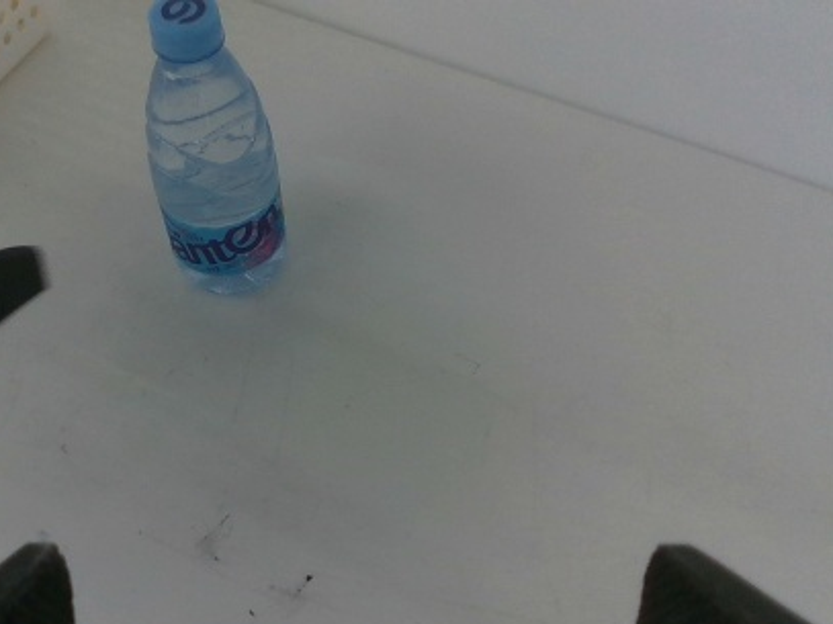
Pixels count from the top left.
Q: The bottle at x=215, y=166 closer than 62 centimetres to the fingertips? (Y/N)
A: Y.
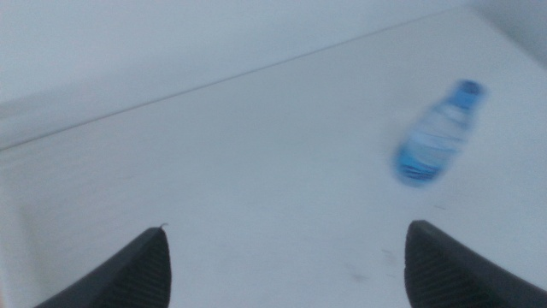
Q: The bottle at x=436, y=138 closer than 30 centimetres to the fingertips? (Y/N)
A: N.
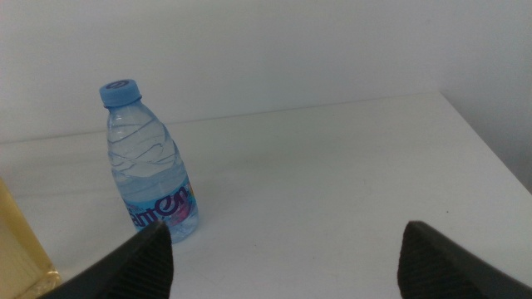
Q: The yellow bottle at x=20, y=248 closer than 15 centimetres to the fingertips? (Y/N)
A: N.
